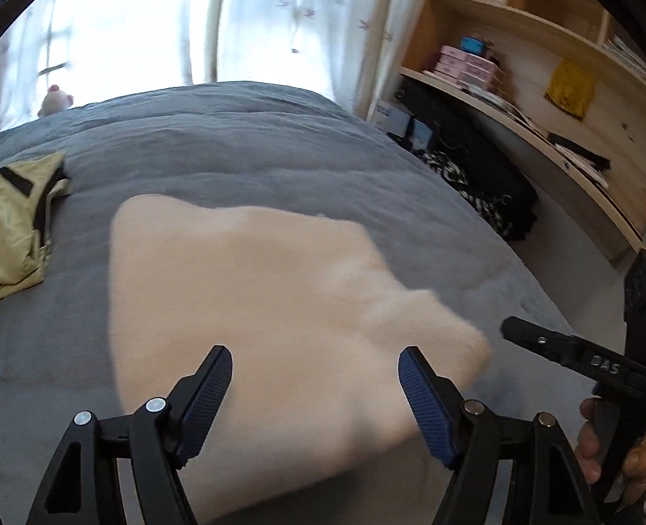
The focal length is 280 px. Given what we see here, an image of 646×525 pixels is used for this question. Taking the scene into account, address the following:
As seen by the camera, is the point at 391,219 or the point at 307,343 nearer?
the point at 307,343

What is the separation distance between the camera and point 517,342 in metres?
0.169

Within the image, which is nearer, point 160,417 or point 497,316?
point 160,417

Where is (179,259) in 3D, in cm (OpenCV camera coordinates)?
(-12.3, -0.4, 21.5)

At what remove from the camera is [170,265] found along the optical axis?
208 mm

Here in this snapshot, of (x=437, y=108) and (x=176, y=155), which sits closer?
(x=176, y=155)

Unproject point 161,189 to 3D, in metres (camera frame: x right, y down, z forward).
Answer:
(-0.254, -0.120, 0.373)

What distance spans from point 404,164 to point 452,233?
276mm

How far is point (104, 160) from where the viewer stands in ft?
1.255

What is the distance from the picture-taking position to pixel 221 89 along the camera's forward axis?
80.5 cm

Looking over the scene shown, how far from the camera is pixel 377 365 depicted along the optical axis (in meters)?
0.181

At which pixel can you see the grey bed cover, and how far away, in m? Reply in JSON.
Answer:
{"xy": [233, 150], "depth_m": 0.504}

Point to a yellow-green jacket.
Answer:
(4, 226)

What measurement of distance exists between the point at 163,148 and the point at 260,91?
0.562 m

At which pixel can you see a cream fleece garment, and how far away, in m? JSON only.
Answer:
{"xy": [269, 298], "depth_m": 0.217}

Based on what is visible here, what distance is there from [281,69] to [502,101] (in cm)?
90.8

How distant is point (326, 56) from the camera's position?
987 mm

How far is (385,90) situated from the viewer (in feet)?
3.783

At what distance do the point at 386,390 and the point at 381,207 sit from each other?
38.9cm

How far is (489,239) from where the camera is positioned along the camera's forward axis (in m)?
0.544
